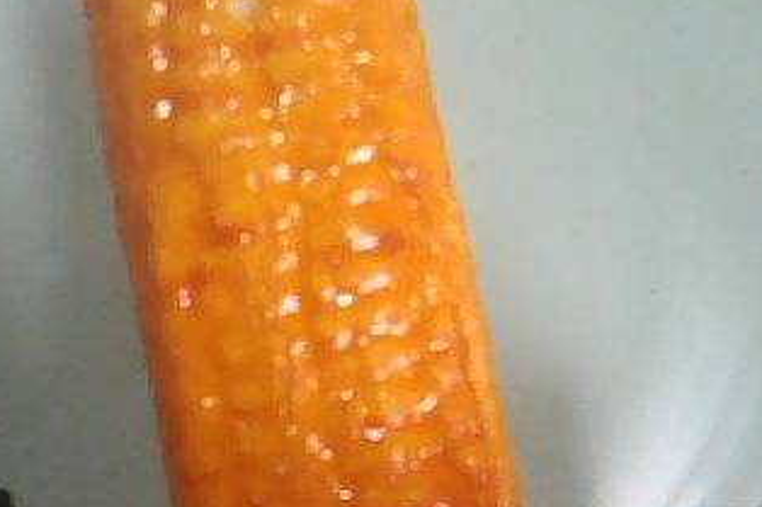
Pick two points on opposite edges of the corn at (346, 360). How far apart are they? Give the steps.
True size ≈ 3.3 cm
Edge pixels: (155, 394), (485, 337)
Size in the image = √((485 - 155)² + (394 - 337)²) = 335 px
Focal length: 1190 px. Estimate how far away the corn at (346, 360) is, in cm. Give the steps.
Depth = focal length · true size / size in the image = 1190 · 3.3 / 335 = 11.7 cm
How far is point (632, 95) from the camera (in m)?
0.157
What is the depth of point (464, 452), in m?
0.115
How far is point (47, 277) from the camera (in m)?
0.147
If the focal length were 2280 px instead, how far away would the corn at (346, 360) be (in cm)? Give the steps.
Depth = focal length · true size / size in the image = 2280 · 3.3 / 335 = 22.5 cm
